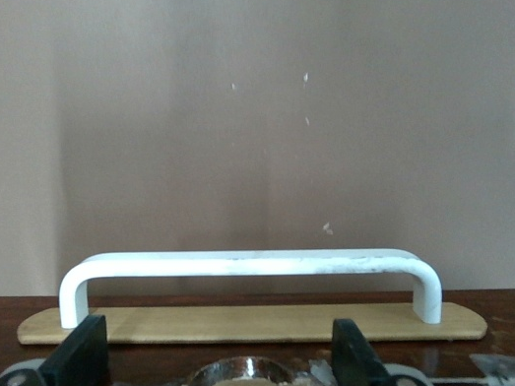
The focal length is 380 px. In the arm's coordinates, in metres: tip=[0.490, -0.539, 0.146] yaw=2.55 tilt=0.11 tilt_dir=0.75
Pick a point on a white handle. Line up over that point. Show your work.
White handle: at (250, 265)
Spot straight below the gripper: (235, 231)
Gap right in the picture ≈ 0.014 m
Gap up in the picture ≈ 0.018 m, after correcting for the viewing angle (in raw pixels, the point is below the landing spot)
Picture right, in the arm's axes = (cos(yaw), sin(yaw)) = (cos(2.55), sin(2.55)) = (-0.830, 0.558)
Picture up, in the arm's axes = (-sin(yaw), cos(yaw)) = (-0.558, -0.830)
Move = gap right × picture right + gap up × picture up = 0.014 × (-0.830, 0.558) + 0.018 × (-0.558, -0.830) = (-0.022, -0.007) m
Goal = tip + move = (0.490, -0.539) + (-0.022, -0.007) = (0.468, -0.546) m
Distance to move = √((-0.022)² + (-0.007)²) = 0.023 m
Lined up already (within 0.02 m)? 0.023 ≥ 0.02, so no
